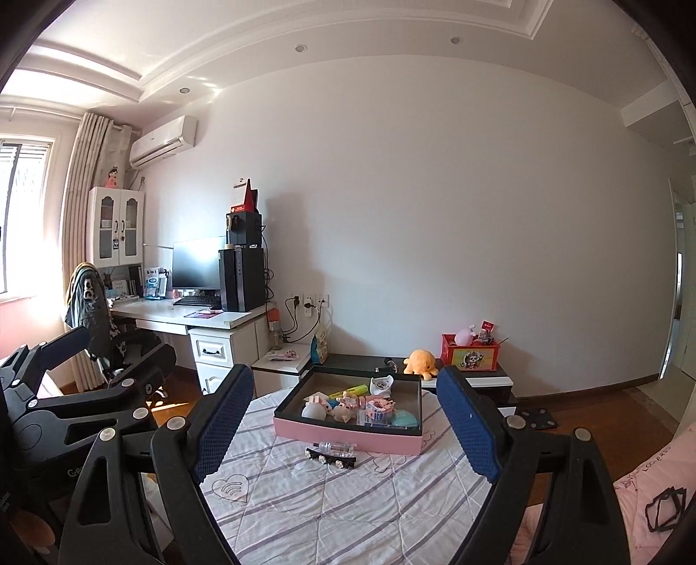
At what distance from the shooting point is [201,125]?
1.727 metres

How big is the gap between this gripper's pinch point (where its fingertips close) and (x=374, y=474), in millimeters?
355

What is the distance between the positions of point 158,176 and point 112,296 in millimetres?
1177

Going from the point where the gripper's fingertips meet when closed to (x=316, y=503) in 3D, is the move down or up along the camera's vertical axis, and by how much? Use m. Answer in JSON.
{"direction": "down", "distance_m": 0.265}

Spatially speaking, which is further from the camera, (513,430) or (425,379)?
(425,379)

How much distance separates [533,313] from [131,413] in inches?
76.54

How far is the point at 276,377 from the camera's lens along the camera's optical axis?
1.423m

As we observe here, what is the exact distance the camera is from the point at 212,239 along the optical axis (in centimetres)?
164.2

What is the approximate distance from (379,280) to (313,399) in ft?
3.740

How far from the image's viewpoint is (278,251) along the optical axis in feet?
5.669

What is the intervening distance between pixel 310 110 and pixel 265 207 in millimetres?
785

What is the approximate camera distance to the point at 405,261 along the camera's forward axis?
1.587 meters

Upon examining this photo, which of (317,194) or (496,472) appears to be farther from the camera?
(317,194)

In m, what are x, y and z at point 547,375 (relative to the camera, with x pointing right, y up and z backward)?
(1.503, -0.570, -1.482)

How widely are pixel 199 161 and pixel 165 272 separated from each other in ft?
3.221

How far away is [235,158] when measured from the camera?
5.591 feet

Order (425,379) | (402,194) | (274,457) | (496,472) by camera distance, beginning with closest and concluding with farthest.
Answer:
(496,472) → (274,457) → (425,379) → (402,194)

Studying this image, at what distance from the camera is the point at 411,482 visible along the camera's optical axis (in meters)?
0.344

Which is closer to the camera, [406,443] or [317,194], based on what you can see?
[406,443]

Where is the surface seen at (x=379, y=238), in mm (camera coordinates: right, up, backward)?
(220, 358, -1599)

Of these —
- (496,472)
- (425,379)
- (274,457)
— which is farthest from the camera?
(425,379)

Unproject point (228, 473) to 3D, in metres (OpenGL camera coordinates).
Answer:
(-0.193, -0.295, -0.349)

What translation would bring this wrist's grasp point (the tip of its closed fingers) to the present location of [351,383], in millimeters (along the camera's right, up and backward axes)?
(20, -185, -539)

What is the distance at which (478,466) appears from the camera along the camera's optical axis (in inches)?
2.61

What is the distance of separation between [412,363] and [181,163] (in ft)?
7.816

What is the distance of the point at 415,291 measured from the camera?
1.599 metres

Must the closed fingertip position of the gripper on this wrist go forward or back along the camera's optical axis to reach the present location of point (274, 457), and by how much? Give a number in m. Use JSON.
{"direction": "forward", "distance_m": 0.279}
